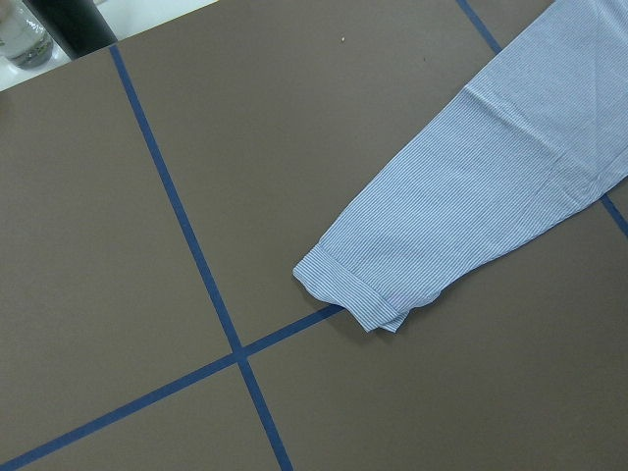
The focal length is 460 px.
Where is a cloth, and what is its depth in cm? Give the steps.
Pixel: (528, 144)
Opposite edges: (438, 115), (545, 230)
Apparent size = √((545 − 438)² + (230 − 115)²) = 157 px
Real size ≈ 16.5 cm
Distance from the camera = focal length × real size ÷ apparent size = 460 × 16.5 ÷ 157 = 48.3 cm
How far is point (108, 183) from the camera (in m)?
0.496
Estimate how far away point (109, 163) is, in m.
0.503
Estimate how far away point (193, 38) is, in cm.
54.6
